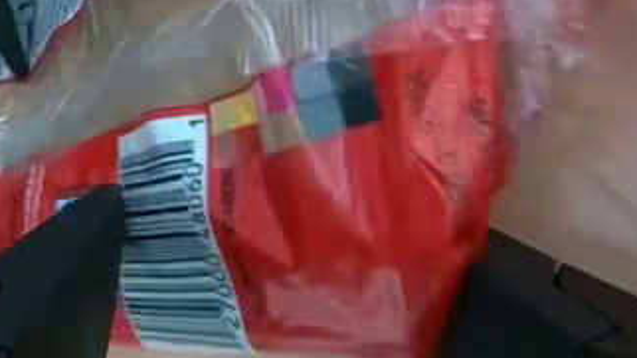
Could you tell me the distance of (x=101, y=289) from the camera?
0.087 m

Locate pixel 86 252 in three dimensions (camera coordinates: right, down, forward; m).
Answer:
(-0.029, 0.009, 0.078)

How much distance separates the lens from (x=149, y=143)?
0.341 ft

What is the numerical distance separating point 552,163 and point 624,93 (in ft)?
0.043

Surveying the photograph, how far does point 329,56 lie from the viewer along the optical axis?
0.084 metres

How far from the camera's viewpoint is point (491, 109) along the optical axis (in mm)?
80

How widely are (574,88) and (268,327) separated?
5.5 cm

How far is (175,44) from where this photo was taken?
10.3 cm

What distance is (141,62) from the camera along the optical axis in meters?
0.109

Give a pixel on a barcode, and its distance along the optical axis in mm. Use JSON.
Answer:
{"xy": [163, 184], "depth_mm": 100}

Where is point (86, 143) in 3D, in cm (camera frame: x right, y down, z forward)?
(-4.5, -0.7, 12.0)

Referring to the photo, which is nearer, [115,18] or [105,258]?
[105,258]

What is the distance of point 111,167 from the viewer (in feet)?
0.368

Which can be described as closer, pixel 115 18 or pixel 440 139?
pixel 440 139

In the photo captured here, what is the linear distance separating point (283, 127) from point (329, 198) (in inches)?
0.45

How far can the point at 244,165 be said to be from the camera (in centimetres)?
9.1

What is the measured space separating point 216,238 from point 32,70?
0.079 metres
